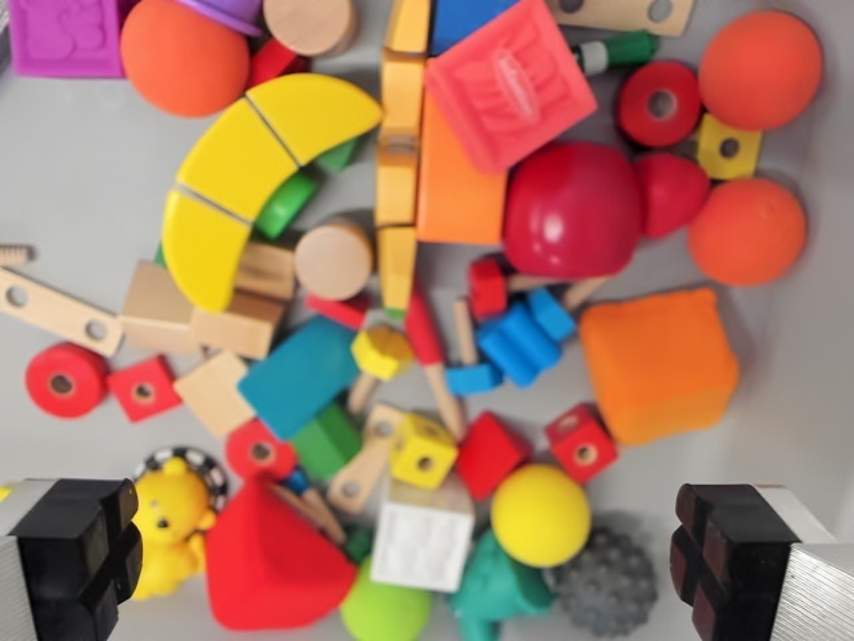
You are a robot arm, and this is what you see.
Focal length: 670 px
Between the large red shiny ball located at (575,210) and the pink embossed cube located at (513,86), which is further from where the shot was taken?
The large red shiny ball.

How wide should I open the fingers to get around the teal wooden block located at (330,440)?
Approximately 4.1 centimeters.

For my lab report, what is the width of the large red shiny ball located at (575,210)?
Approximately 7.1 centimeters.

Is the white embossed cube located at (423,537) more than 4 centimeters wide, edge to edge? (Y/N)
Y.

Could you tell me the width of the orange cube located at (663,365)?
Approximately 8.2 centimeters.

